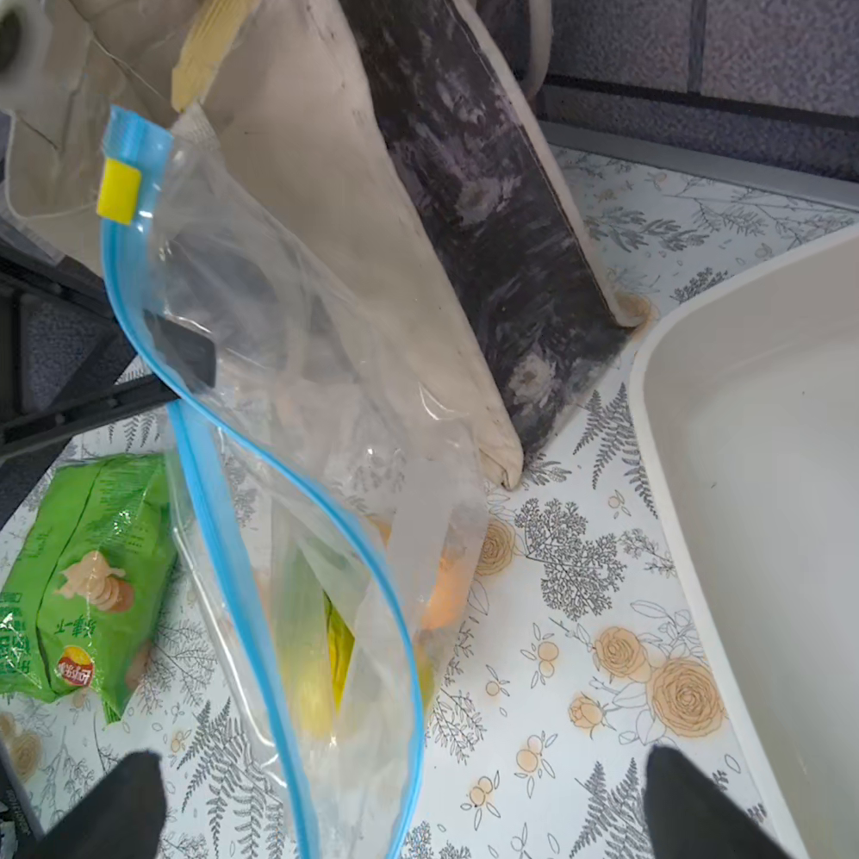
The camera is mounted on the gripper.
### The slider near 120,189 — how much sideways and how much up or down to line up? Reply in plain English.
Before approaching the slider near 120,189, the arm must first move 81 mm to the left and 76 mm up.

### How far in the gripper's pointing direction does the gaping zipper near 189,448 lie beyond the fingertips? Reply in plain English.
Along the tool axis, the gaping zipper near 189,448 sits beyond the tool tip by 106 mm.

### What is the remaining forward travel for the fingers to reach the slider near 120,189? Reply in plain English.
Depth-wise, along the approach, the slider near 120,189 lies in front of the fingers by 117 mm.

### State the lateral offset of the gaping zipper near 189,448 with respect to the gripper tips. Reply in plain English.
In the left-right direction, the gaping zipper near 189,448 is displaced from the claw by 68 mm to the left.

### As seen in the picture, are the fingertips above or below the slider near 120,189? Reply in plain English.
The fingertips appear below the slider near 120,189 in the picture.

